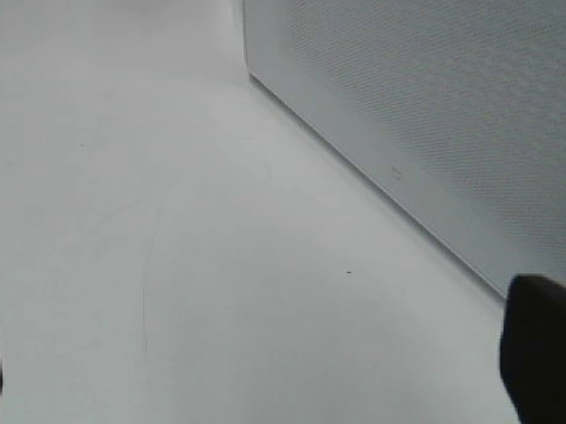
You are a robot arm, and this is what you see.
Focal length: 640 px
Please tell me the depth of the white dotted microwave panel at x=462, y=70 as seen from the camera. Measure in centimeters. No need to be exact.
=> about 35 cm
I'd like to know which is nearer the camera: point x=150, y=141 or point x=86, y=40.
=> point x=150, y=141
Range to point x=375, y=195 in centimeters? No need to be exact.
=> about 48 cm
